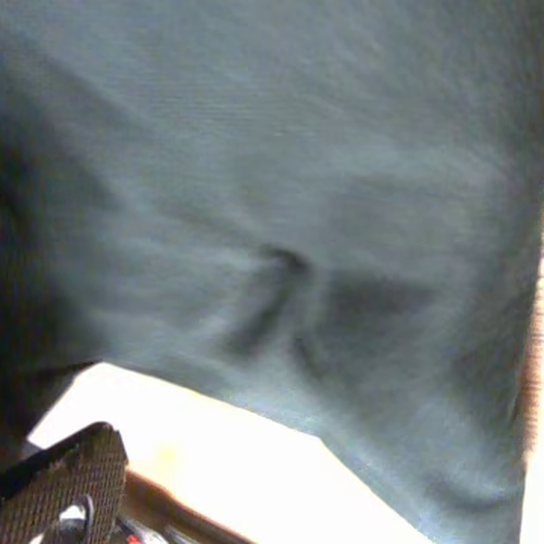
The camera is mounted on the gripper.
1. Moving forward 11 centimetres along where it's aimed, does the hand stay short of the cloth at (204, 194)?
no
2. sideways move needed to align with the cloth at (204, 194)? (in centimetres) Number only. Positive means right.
-3.8
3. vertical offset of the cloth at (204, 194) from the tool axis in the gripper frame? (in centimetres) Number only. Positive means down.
-3.3
